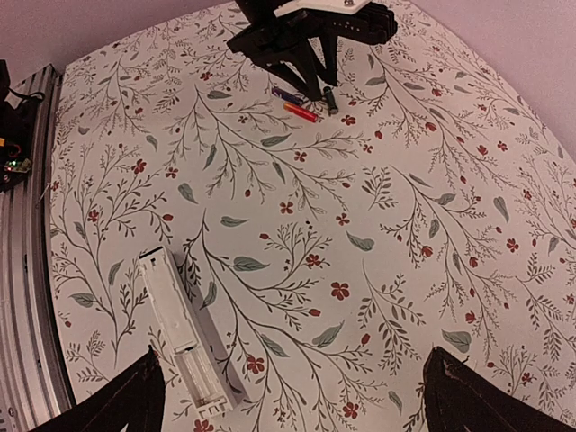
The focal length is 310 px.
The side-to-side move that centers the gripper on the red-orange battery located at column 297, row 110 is 0.010 m to the right.
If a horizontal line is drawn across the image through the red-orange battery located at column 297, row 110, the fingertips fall below it.
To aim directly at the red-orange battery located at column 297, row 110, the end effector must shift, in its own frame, up.
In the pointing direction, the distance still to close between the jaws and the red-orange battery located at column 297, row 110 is 0.300 m.
